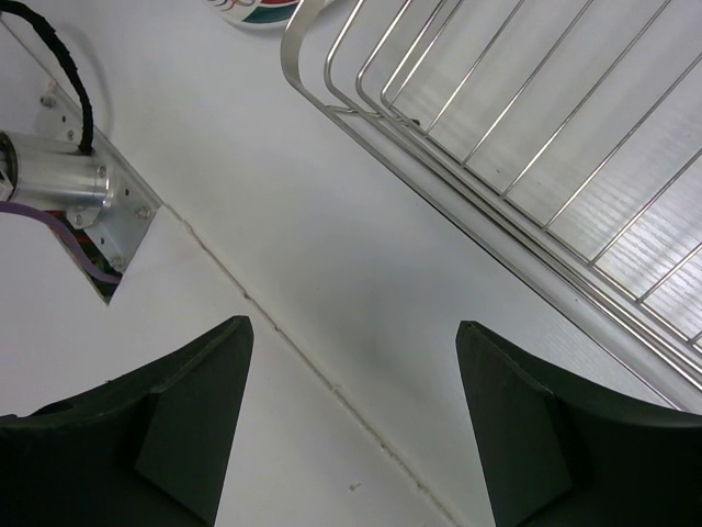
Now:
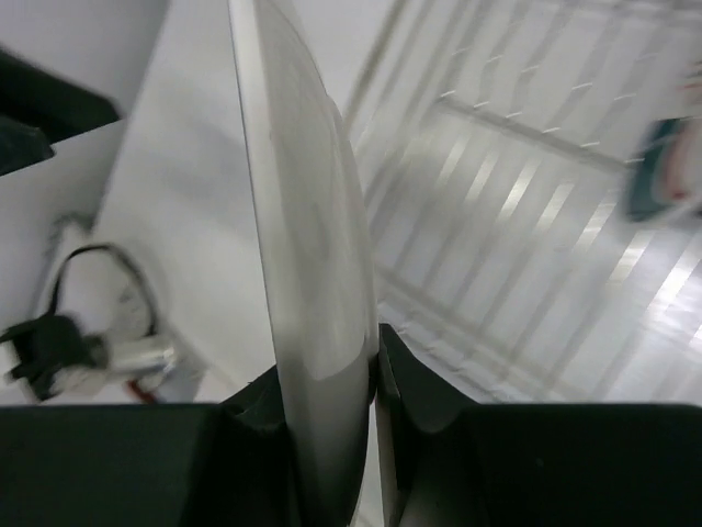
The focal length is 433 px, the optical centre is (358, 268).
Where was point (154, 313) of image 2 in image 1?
[85, 130]
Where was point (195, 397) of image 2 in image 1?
[139, 245]
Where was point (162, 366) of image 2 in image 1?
[99, 198]
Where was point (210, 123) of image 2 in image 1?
out of view
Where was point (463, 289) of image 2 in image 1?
[561, 114]
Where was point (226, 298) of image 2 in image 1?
[192, 112]
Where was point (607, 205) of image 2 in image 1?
out of view
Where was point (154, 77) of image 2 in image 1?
out of view
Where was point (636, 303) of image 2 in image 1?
out of view
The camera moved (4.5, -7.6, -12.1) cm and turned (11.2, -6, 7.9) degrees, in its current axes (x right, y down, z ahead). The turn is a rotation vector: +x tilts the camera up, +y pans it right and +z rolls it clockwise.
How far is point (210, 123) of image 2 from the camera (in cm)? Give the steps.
In image 1: out of view, so can't triangulate
Estimated depth ~ 55.0 cm
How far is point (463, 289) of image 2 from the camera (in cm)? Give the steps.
In image 1: (561, 114)
Lens distortion: small
With the camera's turn undone = (561, 114) rotated by (-11.2, 6, -7.9) degrees = (588, 170)
Shift in x = 588 - 463 = 125 px
Pixels from centre = 588 - 358 = 230 px
Depth = (focal length * move right - pixels from centre * move ahead) / shift = (433 * 4.5 - 230 * (-12.1)) / 125 = (1948.5 - (-2783)) / 125 = 4731.5 / 125 = 37.9 cm
